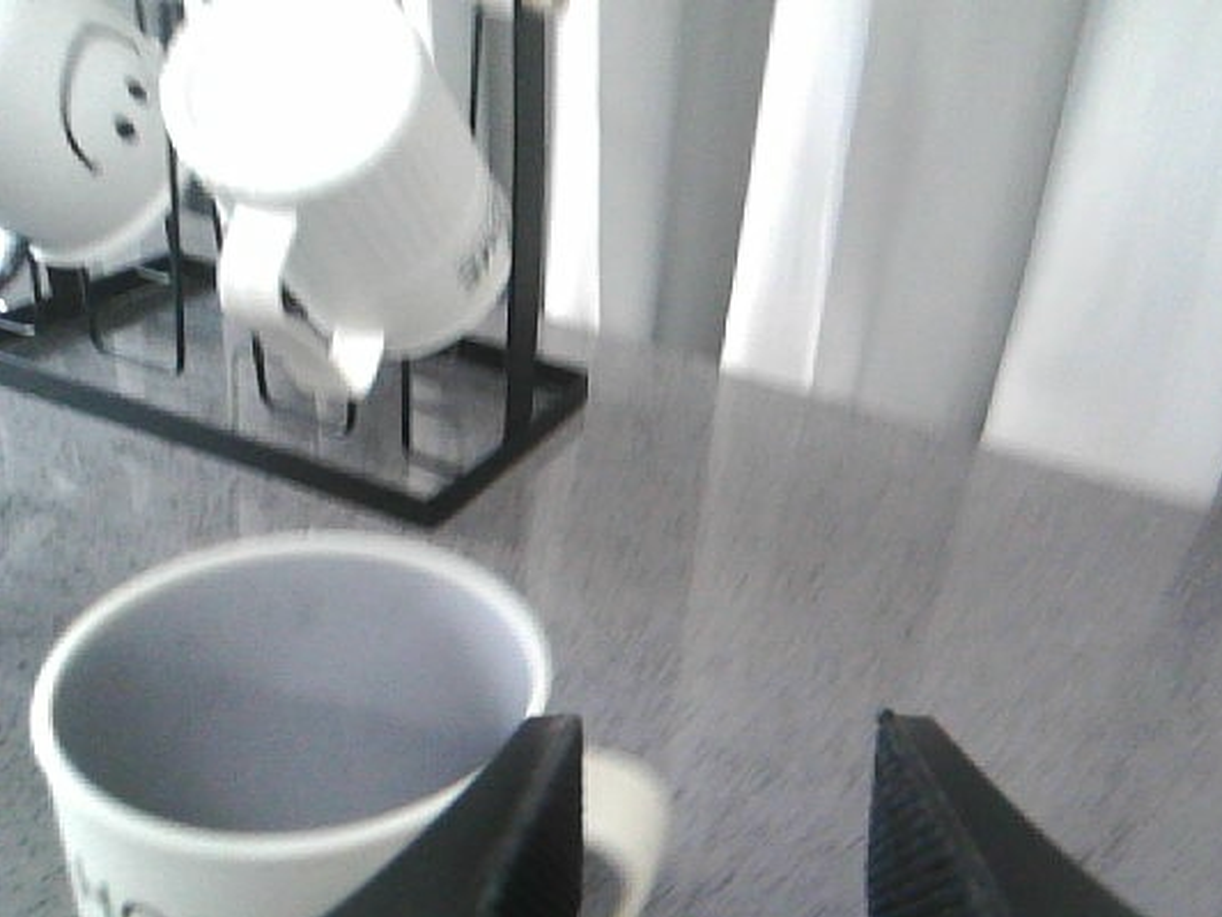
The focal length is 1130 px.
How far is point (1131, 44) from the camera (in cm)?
45.2
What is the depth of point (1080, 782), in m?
0.348
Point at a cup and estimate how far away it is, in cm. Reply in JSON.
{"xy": [311, 109], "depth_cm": 32.6}
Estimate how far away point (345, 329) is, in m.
0.386
